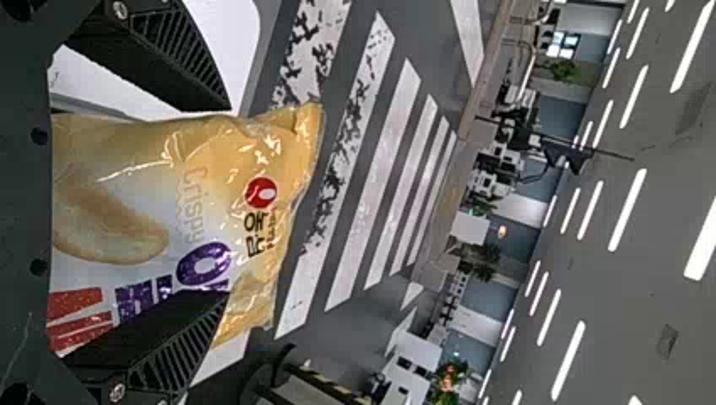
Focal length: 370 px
[request] What's the depth to the point at (438, 351) (metres)? Just the number.
[reply] 7.06
[request] Could you estimate how far the point at (320, 358) is from the camera (metres)? Just the number.
[reply] 3.48
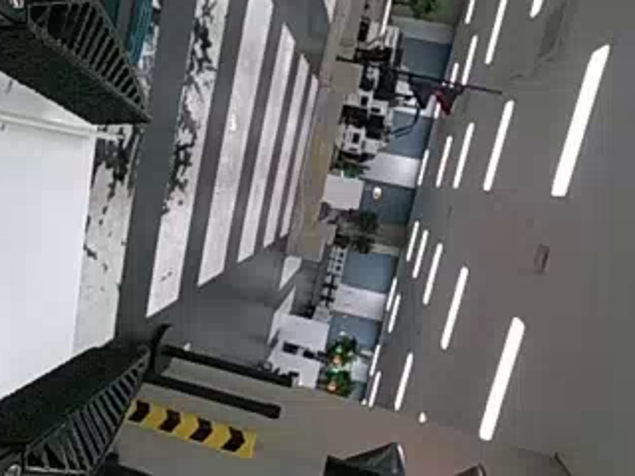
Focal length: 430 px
[request] What's the depth to the point at (370, 340) (metres)? Just the number.
[reply] 14.75
[request] Could you estimate how far the point at (626, 284) is from the camera (metres)? Just the number.
[reply] 2.61
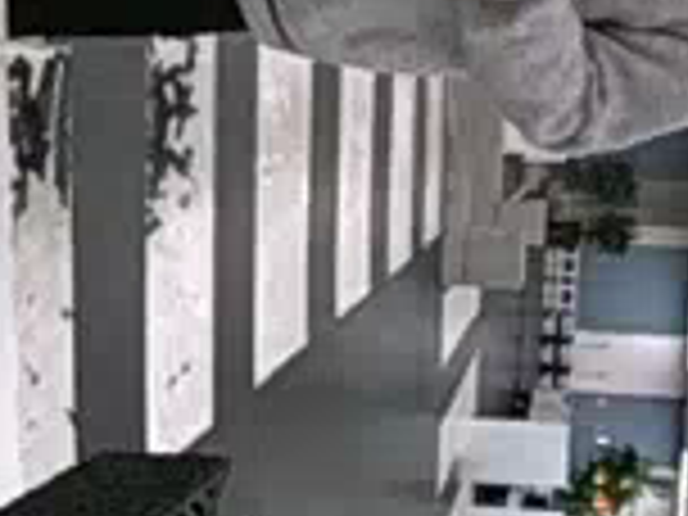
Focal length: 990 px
[request] What's the depth to the point at (187, 52) (metres)? Just the number.
[reply] 2.68
[request] Could you estimate how far the point at (527, 396) is from the camera (metres)? Just the number.
[reply] 11.35
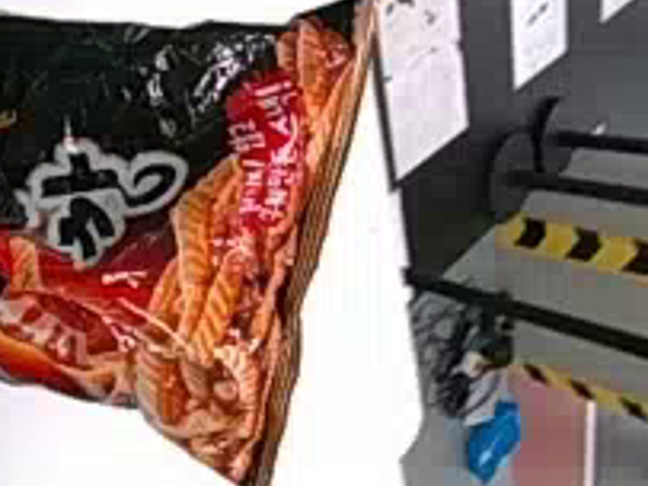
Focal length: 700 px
[request] What's the depth to the point at (627, 446) (metres)? Just the number.
[reply] 4.92
[request] Could you estimate how far the point at (553, 442) is from the camera (metres)? Just the number.
[reply] 3.80
